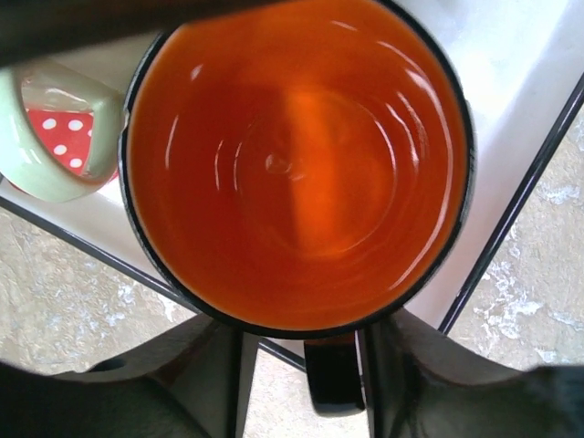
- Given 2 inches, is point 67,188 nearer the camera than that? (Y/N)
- N
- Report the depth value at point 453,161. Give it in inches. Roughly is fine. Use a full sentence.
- The estimated depth of point 453,161 from the camera is 3 inches.
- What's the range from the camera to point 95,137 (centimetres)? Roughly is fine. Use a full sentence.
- The camera is separated from point 95,137 by 15 centimetres.
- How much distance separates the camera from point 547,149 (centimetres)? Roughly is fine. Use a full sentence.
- From the lens, point 547,149 is about 15 centimetres away.
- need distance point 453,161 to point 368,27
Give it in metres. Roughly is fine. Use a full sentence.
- The distance from point 453,161 to point 368,27 is 0.04 metres.
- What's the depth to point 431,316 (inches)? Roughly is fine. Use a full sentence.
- The z-distance from the camera to point 431,316 is 7 inches.
